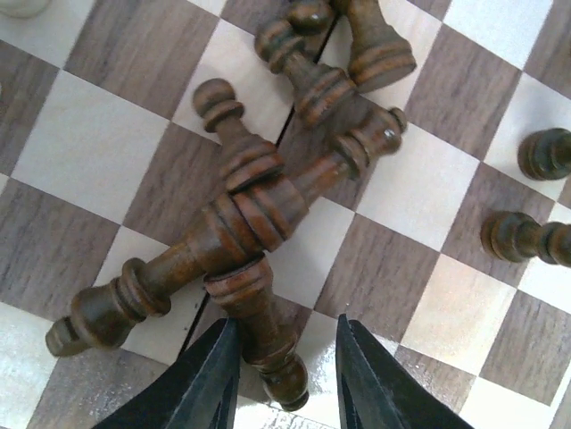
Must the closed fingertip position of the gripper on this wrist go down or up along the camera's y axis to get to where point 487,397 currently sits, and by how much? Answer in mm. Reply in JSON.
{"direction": "down", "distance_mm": 25}

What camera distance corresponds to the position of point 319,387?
10.3 cm

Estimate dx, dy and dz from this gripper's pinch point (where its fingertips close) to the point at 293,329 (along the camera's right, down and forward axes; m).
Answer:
(0.001, -0.002, 0.002)

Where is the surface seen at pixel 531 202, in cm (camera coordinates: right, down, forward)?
(7.7, -0.5, 10.9)

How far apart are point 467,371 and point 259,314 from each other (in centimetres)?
7.3

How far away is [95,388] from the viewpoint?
3.68 inches

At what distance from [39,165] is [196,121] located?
0.04 metres

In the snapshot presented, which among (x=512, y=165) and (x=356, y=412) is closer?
(x=356, y=412)

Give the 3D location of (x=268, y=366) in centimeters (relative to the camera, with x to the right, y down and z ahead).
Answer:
(-0.5, 3.9, 9.0)

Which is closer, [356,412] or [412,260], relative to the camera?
[356,412]

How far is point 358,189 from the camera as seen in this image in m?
0.10

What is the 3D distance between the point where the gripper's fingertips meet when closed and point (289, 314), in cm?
0.7

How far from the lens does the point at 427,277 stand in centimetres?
10.6

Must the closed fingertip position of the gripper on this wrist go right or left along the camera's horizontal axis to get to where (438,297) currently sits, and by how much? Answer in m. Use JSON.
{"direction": "right", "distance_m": 0.046}

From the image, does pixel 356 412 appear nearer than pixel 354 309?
Yes

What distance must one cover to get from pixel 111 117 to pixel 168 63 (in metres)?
0.02

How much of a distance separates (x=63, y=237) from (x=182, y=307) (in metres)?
0.04

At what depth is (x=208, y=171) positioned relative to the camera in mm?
94

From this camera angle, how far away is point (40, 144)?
8.9cm

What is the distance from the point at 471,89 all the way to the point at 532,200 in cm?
4.0

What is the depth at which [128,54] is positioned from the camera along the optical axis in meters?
0.09

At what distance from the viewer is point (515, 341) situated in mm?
112

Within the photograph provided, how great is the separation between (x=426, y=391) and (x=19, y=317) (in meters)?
0.10

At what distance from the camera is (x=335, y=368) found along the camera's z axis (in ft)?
0.34

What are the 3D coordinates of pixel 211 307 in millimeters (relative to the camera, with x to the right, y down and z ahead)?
(-21, 25, 96)
